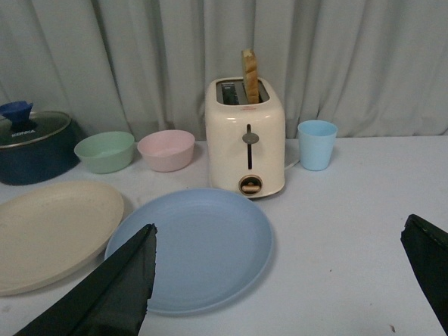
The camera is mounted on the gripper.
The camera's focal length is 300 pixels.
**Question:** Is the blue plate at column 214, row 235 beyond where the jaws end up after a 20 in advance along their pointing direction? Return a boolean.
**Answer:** False

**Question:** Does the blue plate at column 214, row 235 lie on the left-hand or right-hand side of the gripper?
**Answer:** Left

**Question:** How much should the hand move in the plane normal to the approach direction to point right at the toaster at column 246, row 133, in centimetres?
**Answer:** 0.3 cm to the left / 12.6 cm down

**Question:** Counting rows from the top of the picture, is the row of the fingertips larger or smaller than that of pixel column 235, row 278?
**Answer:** Smaller

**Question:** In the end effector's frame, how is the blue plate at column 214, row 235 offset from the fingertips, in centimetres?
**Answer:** 5.1 cm to the left / 25.6 cm down / 25.5 cm forward

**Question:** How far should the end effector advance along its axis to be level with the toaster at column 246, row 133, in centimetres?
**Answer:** Roughly 33.6 cm

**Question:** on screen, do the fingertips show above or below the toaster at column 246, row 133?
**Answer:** Below

